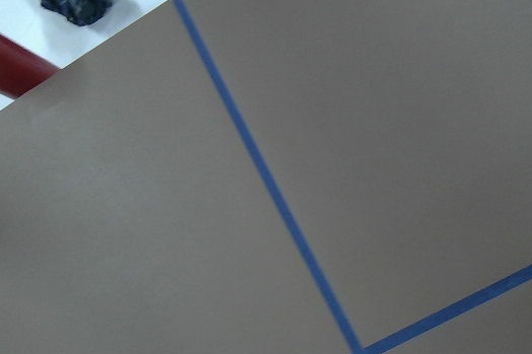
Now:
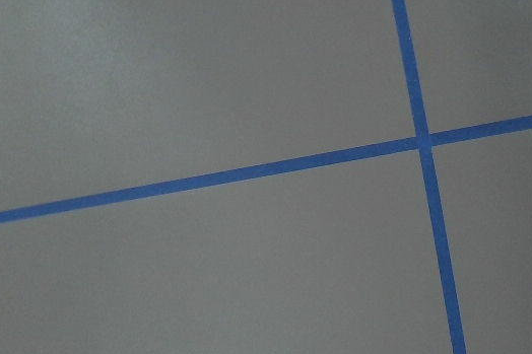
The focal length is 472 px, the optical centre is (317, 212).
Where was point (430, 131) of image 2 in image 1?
[364, 345]
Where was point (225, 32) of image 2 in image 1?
[167, 306]
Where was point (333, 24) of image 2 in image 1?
[252, 274]
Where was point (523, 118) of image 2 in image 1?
[440, 309]
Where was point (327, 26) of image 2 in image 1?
[248, 277]
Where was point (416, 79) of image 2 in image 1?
[336, 301]
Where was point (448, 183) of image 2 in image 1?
out of view
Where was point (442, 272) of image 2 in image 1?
out of view
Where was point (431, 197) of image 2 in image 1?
out of view
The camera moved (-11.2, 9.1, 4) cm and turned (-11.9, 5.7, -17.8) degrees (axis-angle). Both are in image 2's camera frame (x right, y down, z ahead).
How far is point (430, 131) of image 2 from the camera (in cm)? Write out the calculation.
Same point in image 1: (364, 345)
Lens distortion: small
Without the rotation = (364, 345) rotated by (11.9, -5.7, 17.8) degrees = (290, 245)
Parallax in x = 290 − 430 = -140 px
Pixels from centre = 290 − 317 = -27 px
Depth = (focal length × move right − pixels from centre × move ahead) / parallax = (472 × (-11.2) − (-27) × 4) / (-140) = (-5286.4 − (-108)) / (-140) = -5178.4 / (-140) = 37.0 cm
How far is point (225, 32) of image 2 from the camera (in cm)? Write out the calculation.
Same point in image 1: (167, 306)
Lens distortion: small
Without the rotation = (167, 306) rotated by (11.9, -5.7, 17.8) degrees = (108, 151)
Parallax in y = 151 − 32 = 119 px
Pixels from centre = 151 − 212 = -61 px
Depth = (focal length × move down − pixels from centre × move ahead) / parallax = (472 × 9.1 − (-61) × 4) / 119 = (4295.2 − (-244)) / 119 = 4539.2 / 119 = 38.1 cm
